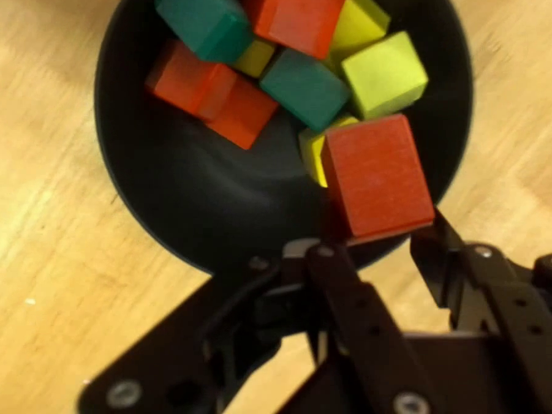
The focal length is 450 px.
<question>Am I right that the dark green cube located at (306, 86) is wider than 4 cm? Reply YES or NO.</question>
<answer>NO</answer>
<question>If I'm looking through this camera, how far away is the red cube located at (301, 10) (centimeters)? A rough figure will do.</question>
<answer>20 cm</answer>
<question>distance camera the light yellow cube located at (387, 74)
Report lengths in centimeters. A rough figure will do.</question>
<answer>22 cm</answer>
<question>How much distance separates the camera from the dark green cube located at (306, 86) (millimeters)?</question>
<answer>221 mm</answer>
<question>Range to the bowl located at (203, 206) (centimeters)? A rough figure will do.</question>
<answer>25 cm</answer>
